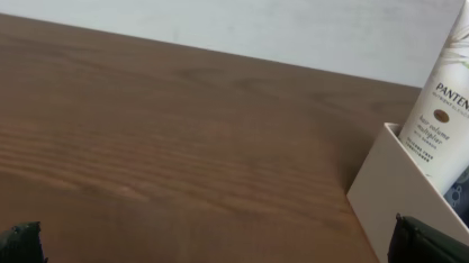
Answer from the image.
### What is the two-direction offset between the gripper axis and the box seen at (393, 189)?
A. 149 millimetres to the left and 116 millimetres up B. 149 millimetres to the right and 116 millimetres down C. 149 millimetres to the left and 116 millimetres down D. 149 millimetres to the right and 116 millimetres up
B

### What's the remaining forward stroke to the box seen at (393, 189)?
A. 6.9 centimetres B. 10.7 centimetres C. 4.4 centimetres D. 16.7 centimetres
D

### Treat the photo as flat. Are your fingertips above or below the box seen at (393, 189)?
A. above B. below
B

